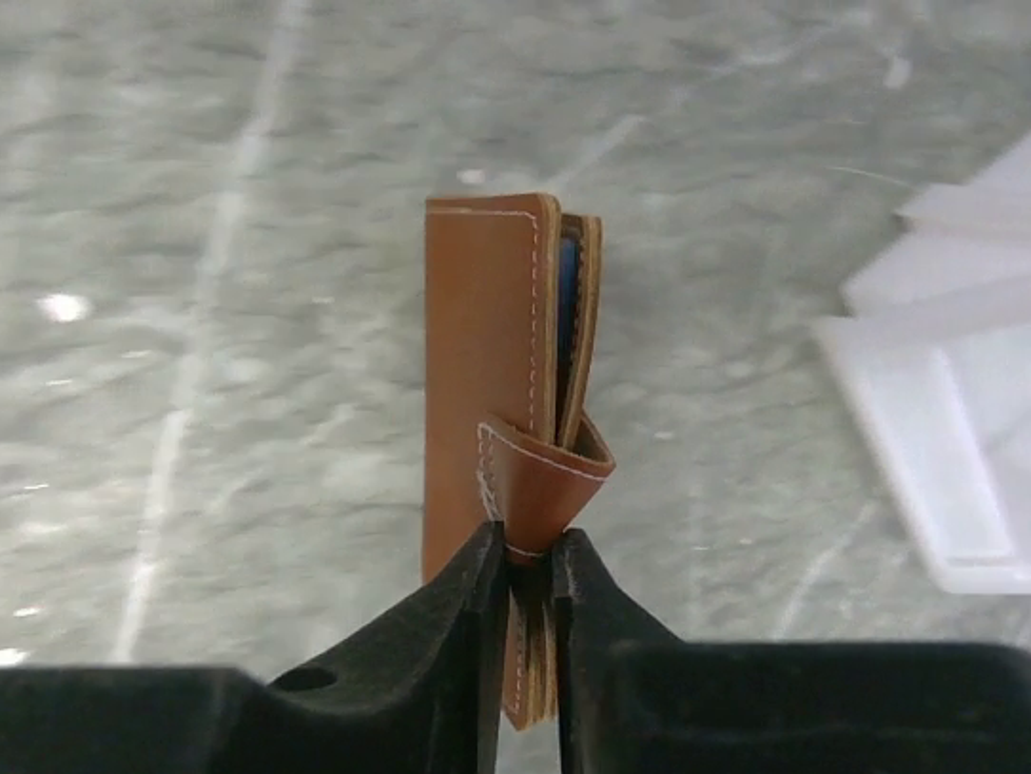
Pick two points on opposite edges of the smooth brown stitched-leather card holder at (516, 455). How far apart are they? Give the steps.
Real span: about 10.4 cm
Edges: (515, 727), (521, 194)
Span in pixels = sqrt((521 - 515)^2 + (727 - 194)^2) = 533 px
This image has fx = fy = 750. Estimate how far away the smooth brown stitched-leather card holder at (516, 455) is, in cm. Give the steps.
Depth = focal length * real span / span in pixels = 750 * 10.4 / 533 = 14.6 cm
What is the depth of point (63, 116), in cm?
15.3
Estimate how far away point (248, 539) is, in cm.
20.0
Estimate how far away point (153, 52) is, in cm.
15.4
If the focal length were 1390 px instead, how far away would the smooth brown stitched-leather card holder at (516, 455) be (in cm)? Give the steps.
Depth = focal length * real span / span in pixels = 1390 * 10.4 / 533 = 27.1 cm
